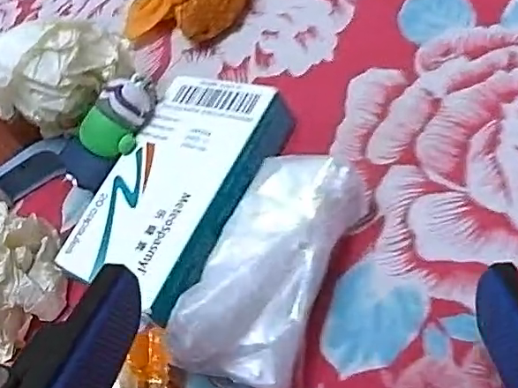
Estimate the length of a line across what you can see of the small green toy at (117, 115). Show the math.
Actual size ~ 3.3 cm
Opposite edges: (94, 154), (141, 78)
Apparent size = sqrt((141 - 94)**2 + (154 - 78)**2) = 89 px
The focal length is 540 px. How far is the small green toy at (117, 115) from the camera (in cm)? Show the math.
Distance = focal length * actual size / apparent size = 540 * 3.3 / 89 = 20.0 cm
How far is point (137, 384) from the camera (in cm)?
13.7
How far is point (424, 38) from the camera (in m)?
0.21
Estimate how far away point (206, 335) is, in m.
0.13
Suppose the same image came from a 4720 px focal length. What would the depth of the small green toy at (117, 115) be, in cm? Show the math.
Distance = focal length * actual size / apparent size = 4720 * 3.3 / 89 = 175.0 cm
